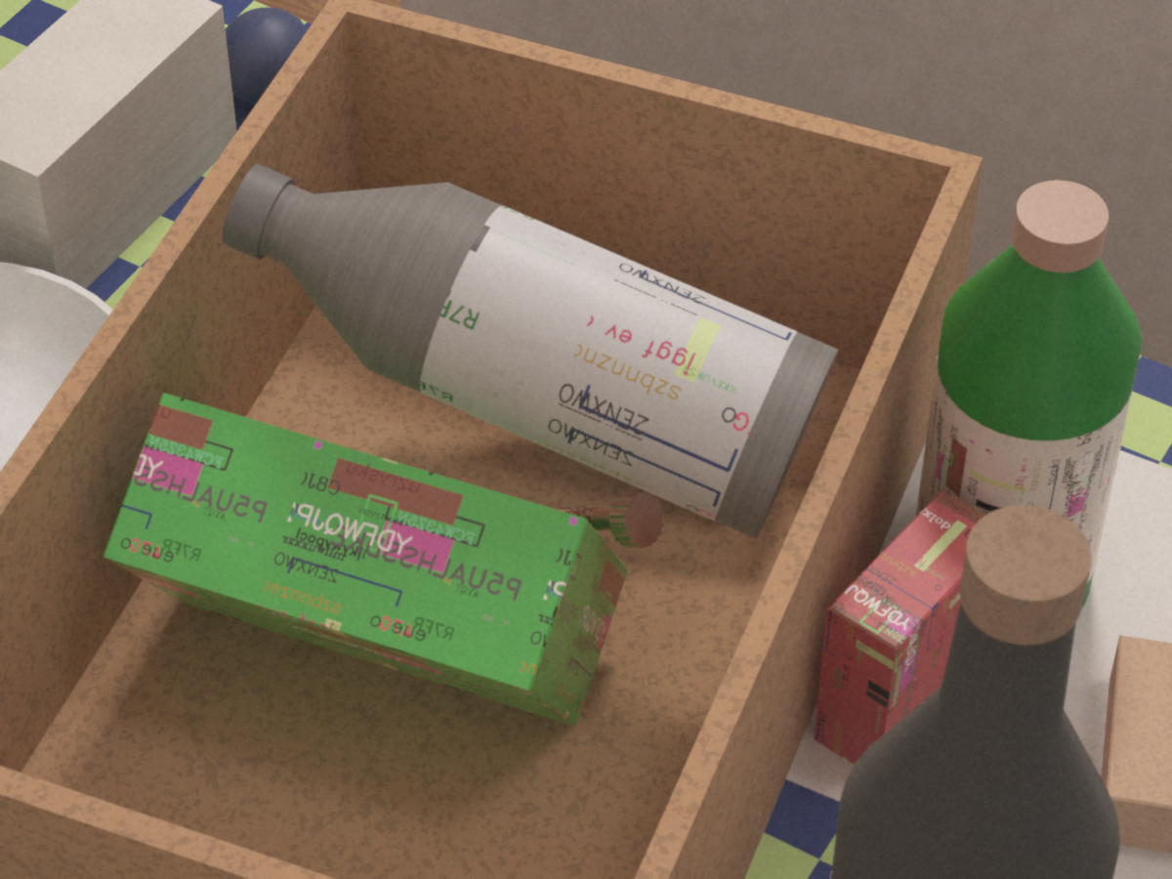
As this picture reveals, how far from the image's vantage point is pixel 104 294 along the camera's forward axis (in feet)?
3.87

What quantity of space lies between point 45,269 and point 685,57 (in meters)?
0.55

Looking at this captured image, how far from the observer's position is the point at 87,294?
44.46 inches

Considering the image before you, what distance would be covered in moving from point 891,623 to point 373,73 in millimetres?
321

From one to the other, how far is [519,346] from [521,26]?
0.75 metres

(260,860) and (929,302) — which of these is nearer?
(260,860)

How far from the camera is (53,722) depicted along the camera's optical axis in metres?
1.03

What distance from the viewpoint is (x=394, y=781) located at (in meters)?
1.01

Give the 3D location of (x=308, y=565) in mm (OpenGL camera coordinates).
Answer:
(-93, -43, -973)

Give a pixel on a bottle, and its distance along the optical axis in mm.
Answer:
[549, 337], 948 mm

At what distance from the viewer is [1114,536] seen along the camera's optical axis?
1.09m

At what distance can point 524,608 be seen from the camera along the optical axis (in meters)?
0.96

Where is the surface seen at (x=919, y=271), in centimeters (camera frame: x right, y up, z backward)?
(11.7, 5.9, -102.0)

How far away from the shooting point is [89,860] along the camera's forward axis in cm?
87.8

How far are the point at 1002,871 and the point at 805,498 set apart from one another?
22.3cm

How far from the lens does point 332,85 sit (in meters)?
1.12

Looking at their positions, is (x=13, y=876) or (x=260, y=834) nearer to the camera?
(x=13, y=876)

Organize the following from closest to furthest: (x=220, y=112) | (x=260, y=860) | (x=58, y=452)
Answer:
1. (x=260, y=860)
2. (x=58, y=452)
3. (x=220, y=112)
